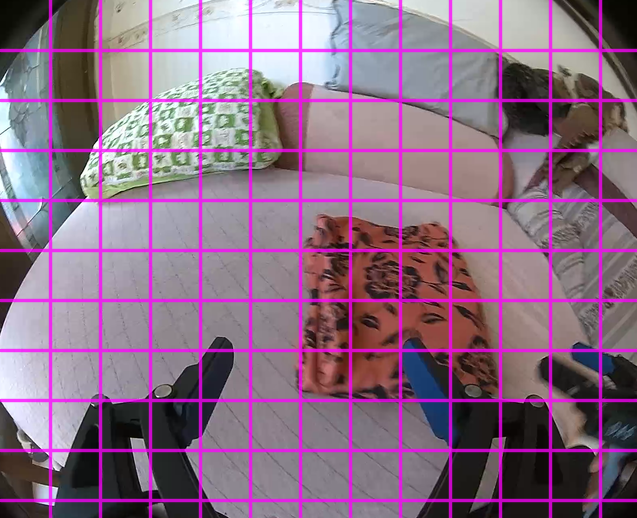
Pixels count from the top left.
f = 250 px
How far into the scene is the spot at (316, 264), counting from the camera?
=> I'd say 330 millimeters.
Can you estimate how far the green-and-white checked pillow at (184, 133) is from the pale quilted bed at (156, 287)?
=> Around 377 millimeters.
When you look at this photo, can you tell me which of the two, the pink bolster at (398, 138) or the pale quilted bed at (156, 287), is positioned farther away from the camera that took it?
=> The pink bolster is further away.
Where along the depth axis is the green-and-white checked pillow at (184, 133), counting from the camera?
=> The green-and-white checked pillow at (184, 133) sits about 465 millimeters away.
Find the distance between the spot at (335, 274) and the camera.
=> Estimated at 302 millimeters.
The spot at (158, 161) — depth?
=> Close to 471 millimeters.
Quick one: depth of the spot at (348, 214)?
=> It's 488 millimeters away.
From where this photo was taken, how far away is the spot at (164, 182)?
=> The spot at (164, 182) sits about 522 millimeters away.
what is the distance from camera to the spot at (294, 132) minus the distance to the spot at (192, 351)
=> The spot at (294, 132) is farther by 363 millimeters.
